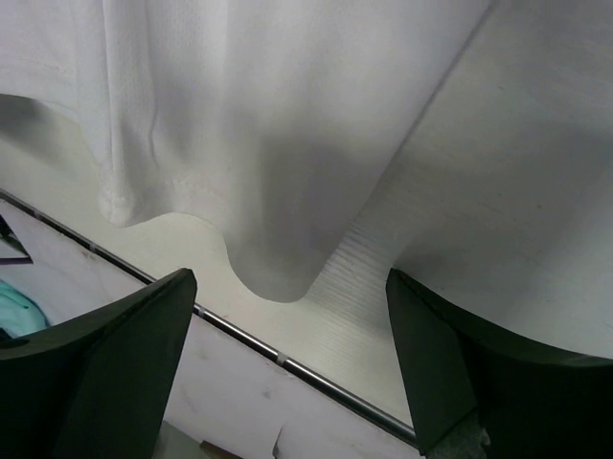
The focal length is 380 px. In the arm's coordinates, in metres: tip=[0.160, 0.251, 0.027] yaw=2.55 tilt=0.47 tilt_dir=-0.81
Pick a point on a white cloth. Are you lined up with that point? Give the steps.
White cloth: pixel (256, 117)
Spot straight below the gripper: (308, 251)
Offset right in the image: about -0.019 m
Offset up in the image: about 0.058 m
Image right, in the arm's axes = (cos(yaw), sin(yaw)) = (cos(2.55), sin(2.55)) = (-0.830, 0.558)
Image up, in the arm's axes = (-sin(yaw), cos(yaw)) = (-0.558, -0.830)
Move = offset right * image right + offset up * image up = -0.019 * (-0.830, 0.558) + 0.058 * (-0.558, -0.830) = (-0.017, -0.059) m
Target = tip + move = (0.160, 0.251) + (-0.017, -0.059) = (0.143, 0.192) m
Length of the move = sqrt((-0.017)^2 + (-0.059)^2) = 0.061 m
Lined up (within 0.02 m)? 0.061 >= 0.02, so no
